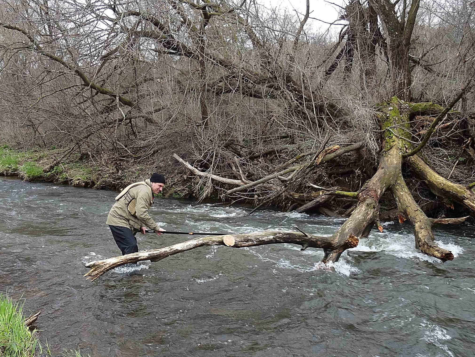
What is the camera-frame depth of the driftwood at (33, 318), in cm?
377.1
